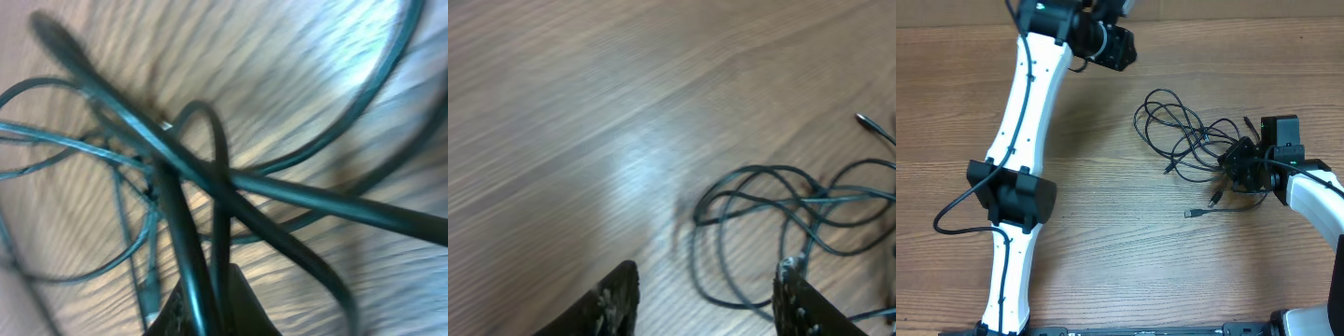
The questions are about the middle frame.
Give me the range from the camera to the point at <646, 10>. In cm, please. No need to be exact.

32 centimeters

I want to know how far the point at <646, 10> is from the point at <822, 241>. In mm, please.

297 millimeters

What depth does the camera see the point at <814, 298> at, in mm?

67 millimeters

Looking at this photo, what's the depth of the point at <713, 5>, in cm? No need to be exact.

34 centimeters

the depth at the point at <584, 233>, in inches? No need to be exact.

12 inches

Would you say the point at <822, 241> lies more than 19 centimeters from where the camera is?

yep

